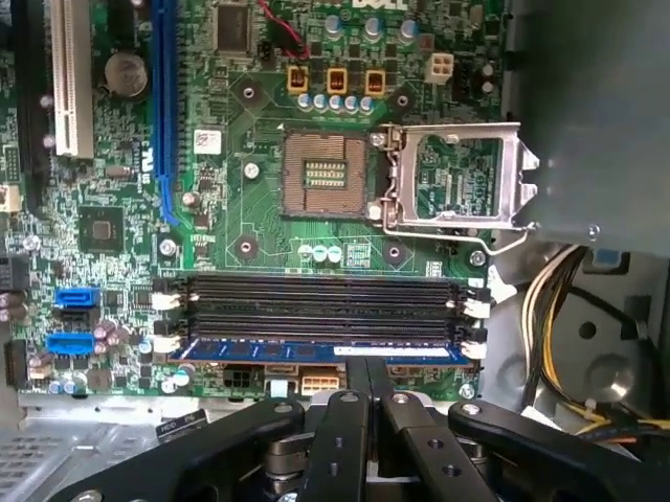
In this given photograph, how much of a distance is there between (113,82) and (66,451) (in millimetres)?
177

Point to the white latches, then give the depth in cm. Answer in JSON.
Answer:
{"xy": [477, 310], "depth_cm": 19.8}

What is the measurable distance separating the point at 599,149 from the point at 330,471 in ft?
0.452

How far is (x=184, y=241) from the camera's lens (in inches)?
8.09

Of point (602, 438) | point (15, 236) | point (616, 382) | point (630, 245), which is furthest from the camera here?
point (616, 382)

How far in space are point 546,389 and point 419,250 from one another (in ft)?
0.361

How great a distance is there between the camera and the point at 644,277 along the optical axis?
0.227m

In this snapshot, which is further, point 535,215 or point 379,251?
point 379,251

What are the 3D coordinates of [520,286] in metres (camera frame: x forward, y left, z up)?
(0.217, -0.098, -0.016)

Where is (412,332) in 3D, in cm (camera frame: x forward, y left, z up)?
(21.0, -3.9, -3.9)

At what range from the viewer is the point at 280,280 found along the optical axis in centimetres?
20.4

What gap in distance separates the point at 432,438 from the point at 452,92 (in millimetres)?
166

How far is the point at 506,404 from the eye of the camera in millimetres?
233

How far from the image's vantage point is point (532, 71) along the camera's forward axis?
7.63 inches

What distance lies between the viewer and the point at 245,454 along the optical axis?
0.320 ft

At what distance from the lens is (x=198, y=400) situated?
8.71 inches

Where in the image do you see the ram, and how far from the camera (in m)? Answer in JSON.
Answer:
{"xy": [319, 352], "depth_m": 0.192}

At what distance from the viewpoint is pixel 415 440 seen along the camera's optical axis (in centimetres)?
9.2

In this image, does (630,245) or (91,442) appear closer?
(630,245)
